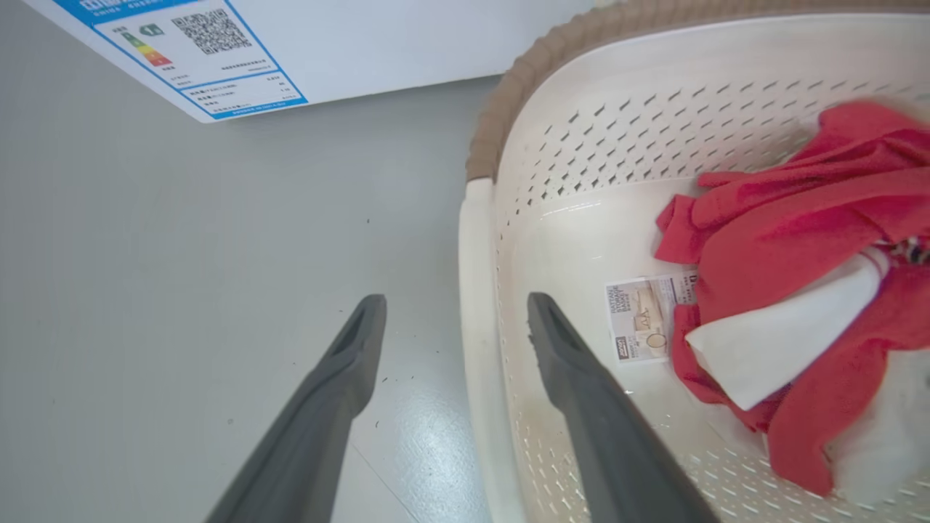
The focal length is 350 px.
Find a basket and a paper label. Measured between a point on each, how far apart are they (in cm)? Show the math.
Basket: at (663, 91), depth ≈ 16.1 cm
Paper label: at (644, 298), depth ≈ 24.5 cm
Gap in the image plane ≈ 11.3 cm
Depth gap = 24.5 − 16.1 = 8.4 cm
Straight-line distance = √(gap in the image plane² + depth gap²) = √(11.3² + 8.4²) = 14.1 cm
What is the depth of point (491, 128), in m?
0.115
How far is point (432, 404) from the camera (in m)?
0.244
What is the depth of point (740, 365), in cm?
18.8
